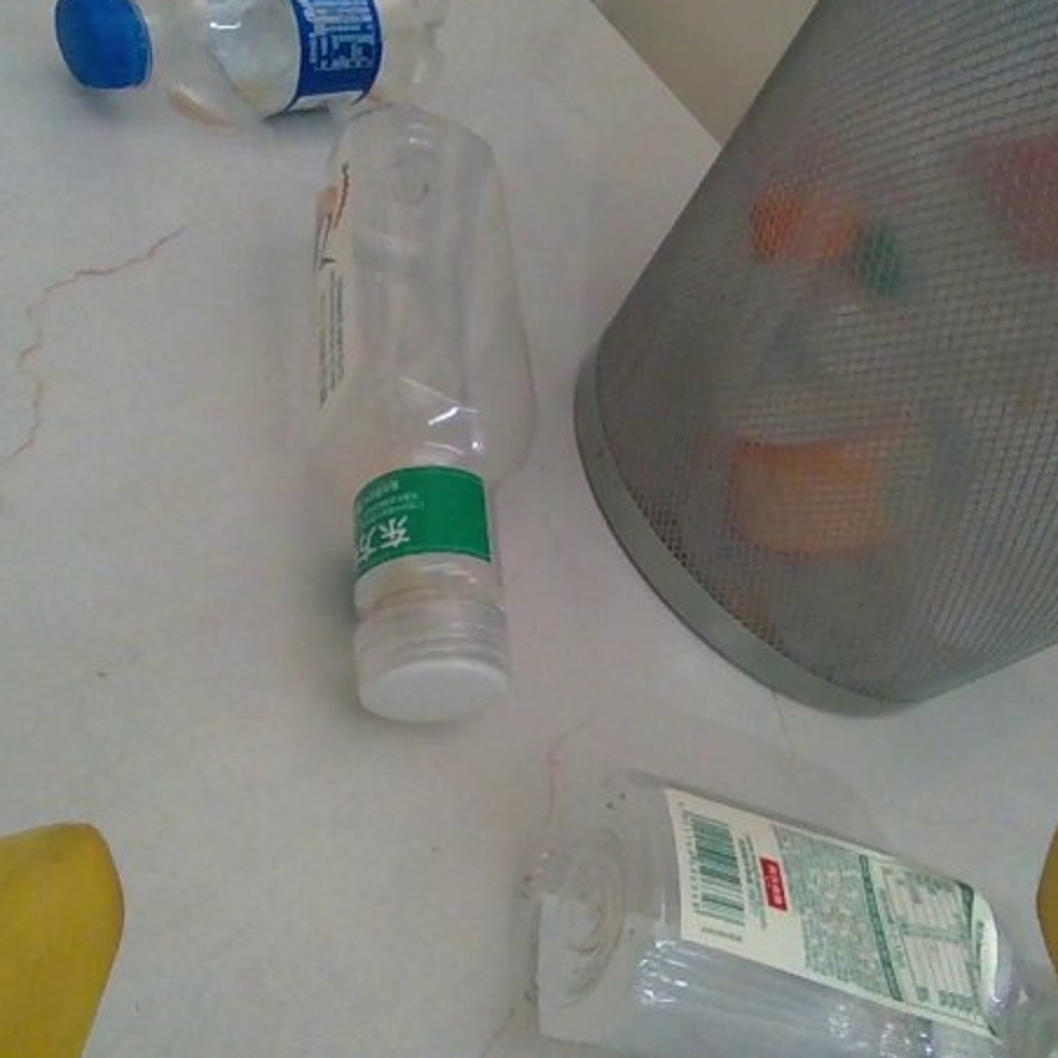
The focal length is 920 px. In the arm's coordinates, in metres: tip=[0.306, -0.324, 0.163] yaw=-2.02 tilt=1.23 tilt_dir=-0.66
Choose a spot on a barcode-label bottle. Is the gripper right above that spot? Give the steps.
Barcode-label bottle: at (794, 928)
Going straight down, the gripper lands: below the image
Offset right in the image ≈ 0.107 m
Offset up in the image ≈ 0.035 m
Image right, in the arm's axes = (cos(yaw), sin(yaw)) = (cos(-2.02), sin(-2.02)) = (-0.434, -0.901)
Image up, in the arm's axes = (-sin(yaw), cos(yaw)) = (0.901, -0.434)
Move = offset right × image right + offset up × image up = 0.107 × (-0.434, -0.901) + 0.035 × (0.901, -0.434) = (-0.015, -0.112) m
Goal = tip + move = (0.306, -0.324) + (-0.015, -0.112) = (0.291, -0.436) m
Length of the move = √((-0.015)² + (-0.112)²) = 0.113 m
Lined up (within 0.02 m)? 0.113 ≥ 0.02, so no
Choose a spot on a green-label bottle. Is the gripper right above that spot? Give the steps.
Green-label bottle: at (408, 413)
Going straight down, the gripper lands: below the image
Offset right in the image ≈ 0.000 m
Offset up in the image ≈ 0.161 m
Image right, in the arm's axes = (cos(yaw), sin(yaw)) = (cos(-2.02), sin(-2.02)) = (-0.434, -0.901)
Image up, in the arm's axes = (-sin(yaw), cos(yaw)) = (0.901, -0.434)
Move = offset right × image right + offset up × image up = 0.000 × (-0.434, -0.901) + 0.161 × (0.901, -0.434) = (0.145, -0.070) m
Goal = tip + move = (0.306, -0.324) + (0.145, -0.070) = (0.451, -0.394) m
Length of the move = √(0.145² + (-0.070)²) = 0.161 m
Lined up (within 0.02 m)? 0.161 ≥ 0.02, so no
